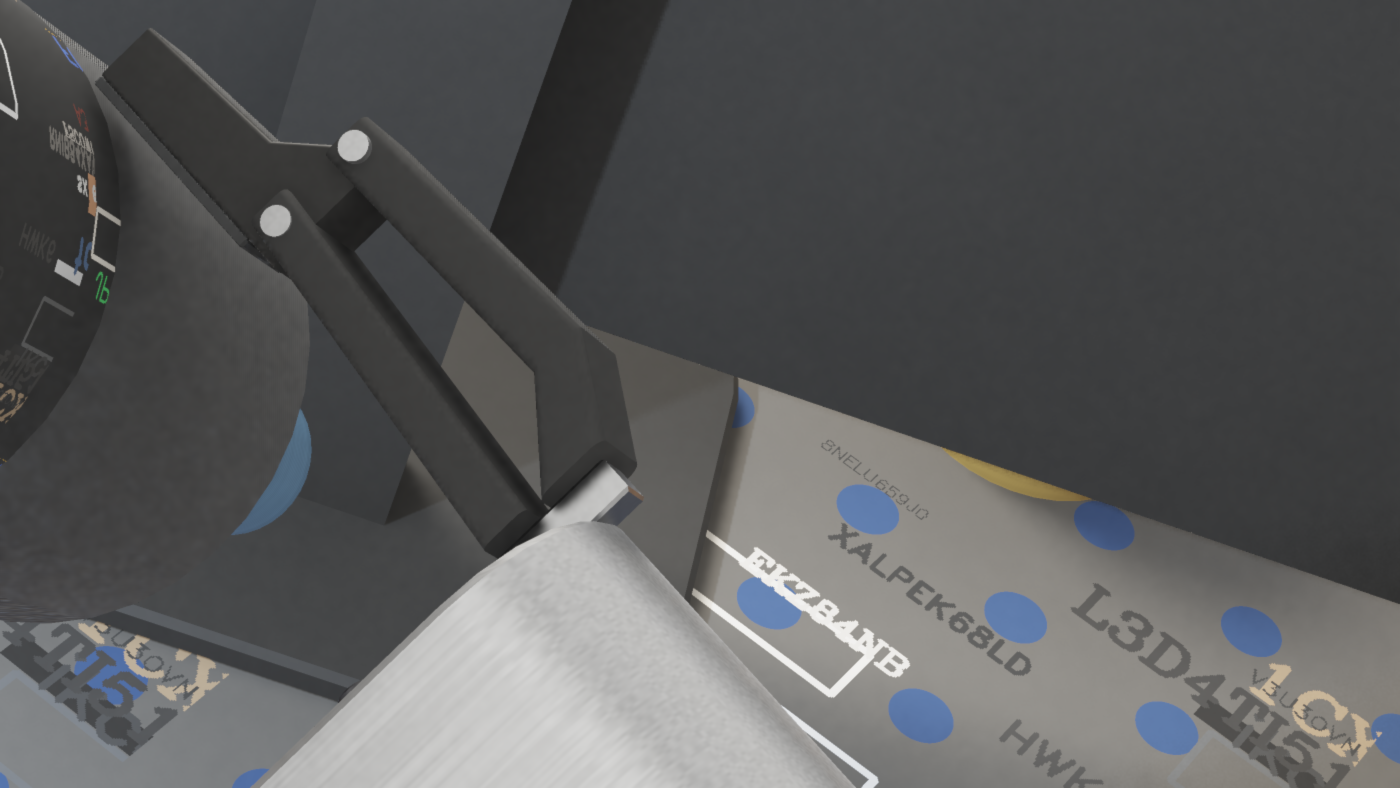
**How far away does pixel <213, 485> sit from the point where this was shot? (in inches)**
23.8

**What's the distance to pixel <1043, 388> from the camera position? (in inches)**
37.8

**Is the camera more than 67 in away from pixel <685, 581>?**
No

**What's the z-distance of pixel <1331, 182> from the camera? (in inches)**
35.5

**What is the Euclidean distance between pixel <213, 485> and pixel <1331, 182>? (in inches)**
14.9

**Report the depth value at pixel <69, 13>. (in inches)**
36.7

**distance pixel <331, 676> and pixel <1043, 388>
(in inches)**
7.5

